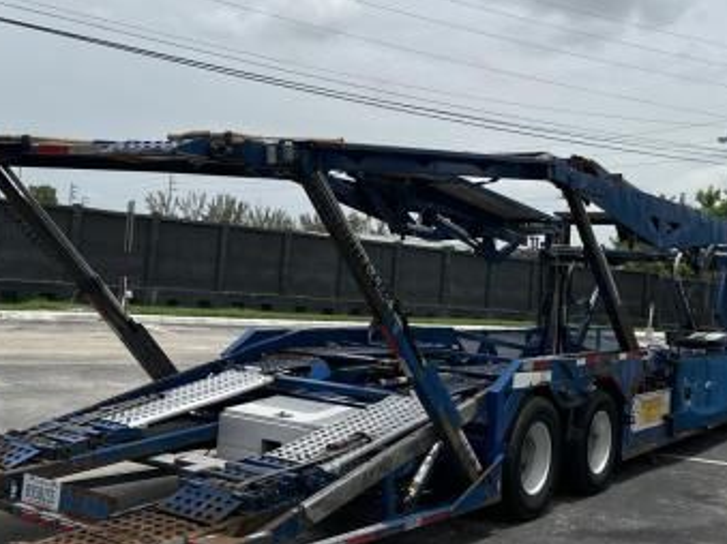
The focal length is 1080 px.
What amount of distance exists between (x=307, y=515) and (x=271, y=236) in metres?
27.7

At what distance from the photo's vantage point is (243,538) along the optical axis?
5.40m

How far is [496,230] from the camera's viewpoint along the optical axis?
34.7ft

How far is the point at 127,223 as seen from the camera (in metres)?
29.6

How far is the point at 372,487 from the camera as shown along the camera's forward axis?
262 inches

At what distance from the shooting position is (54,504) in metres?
6.04

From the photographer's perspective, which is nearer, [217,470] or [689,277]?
[217,470]

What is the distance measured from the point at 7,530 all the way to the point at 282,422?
1911 mm

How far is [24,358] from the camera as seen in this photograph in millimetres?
17012

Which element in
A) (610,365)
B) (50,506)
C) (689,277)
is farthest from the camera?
(689,277)

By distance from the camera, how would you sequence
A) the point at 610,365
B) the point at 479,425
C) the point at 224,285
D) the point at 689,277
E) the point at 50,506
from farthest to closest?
1. the point at 224,285
2. the point at 689,277
3. the point at 610,365
4. the point at 479,425
5. the point at 50,506

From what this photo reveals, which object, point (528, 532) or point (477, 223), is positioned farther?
point (477, 223)

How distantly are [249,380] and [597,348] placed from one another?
5423 millimetres

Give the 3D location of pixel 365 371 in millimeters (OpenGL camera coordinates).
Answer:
(20, -860, -9339)

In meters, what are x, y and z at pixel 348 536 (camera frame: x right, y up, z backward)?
(-0.08, -1.49, -6.12)

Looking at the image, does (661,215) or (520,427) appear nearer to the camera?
(520,427)

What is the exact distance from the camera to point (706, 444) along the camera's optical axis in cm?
1267

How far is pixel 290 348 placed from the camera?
10169 millimetres

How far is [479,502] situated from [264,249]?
85.0 feet

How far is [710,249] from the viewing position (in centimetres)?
1369

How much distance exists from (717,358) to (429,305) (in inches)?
949

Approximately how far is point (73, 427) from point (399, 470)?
223 cm

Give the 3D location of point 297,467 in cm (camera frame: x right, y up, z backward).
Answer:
(-38, -113, -627)
